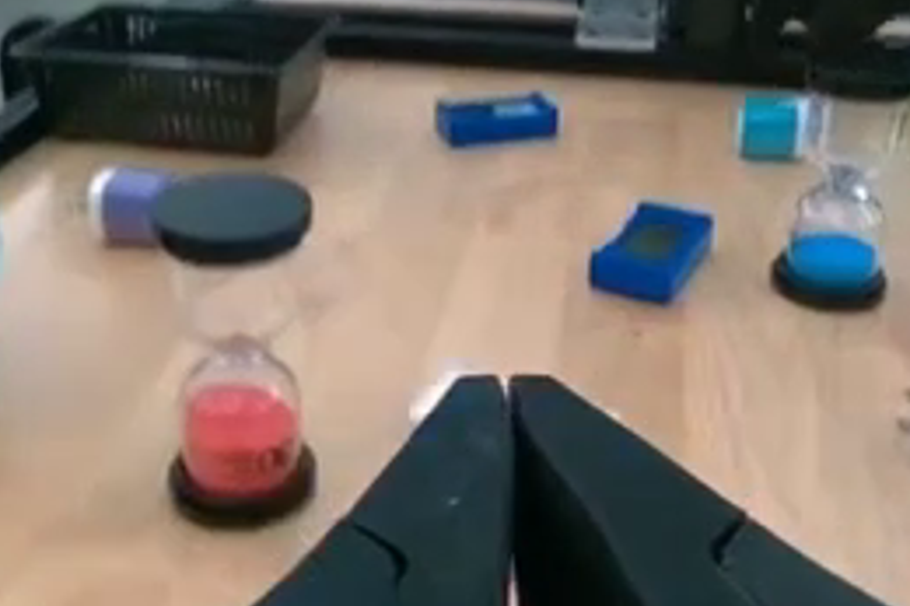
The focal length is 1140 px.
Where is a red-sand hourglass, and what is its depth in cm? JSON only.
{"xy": [229, 218], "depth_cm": 30.7}
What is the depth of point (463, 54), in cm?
73.4
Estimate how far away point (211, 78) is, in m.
0.580
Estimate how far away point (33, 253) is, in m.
0.502
